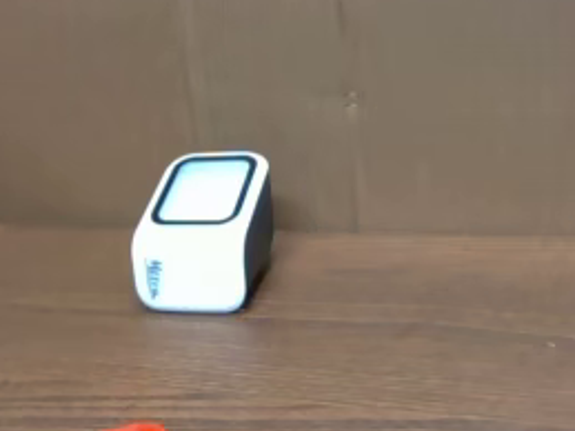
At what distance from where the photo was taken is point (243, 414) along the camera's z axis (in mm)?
422

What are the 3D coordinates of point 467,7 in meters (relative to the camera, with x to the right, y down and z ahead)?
(0.139, -0.159, 0.560)

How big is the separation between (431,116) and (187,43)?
0.742 feet

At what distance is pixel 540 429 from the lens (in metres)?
0.379

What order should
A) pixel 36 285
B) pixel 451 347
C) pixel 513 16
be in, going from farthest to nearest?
pixel 36 285 → pixel 513 16 → pixel 451 347

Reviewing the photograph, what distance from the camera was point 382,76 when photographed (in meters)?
0.603

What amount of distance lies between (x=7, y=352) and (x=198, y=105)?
27.9 cm

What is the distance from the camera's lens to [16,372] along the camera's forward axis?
49.7cm

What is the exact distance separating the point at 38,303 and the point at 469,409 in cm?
36.3

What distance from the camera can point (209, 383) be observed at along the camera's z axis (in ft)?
1.503

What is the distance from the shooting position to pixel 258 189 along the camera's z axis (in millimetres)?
561

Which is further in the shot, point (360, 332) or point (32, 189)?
point (32, 189)

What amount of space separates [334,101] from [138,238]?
0.207m

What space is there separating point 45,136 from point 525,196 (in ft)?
1.556

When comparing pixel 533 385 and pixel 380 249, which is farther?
pixel 380 249

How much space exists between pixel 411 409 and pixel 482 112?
27.7 cm

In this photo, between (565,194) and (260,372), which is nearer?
(260,372)

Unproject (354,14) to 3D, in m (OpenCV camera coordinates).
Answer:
(0.055, -0.162, 0.591)

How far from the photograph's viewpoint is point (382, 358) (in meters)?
0.460

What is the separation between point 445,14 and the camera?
567 millimetres

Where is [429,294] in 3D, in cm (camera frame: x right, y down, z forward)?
(10.6, 5.9, 53.3)

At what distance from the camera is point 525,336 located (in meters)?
0.467

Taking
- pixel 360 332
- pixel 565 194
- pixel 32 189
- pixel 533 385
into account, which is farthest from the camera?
pixel 32 189
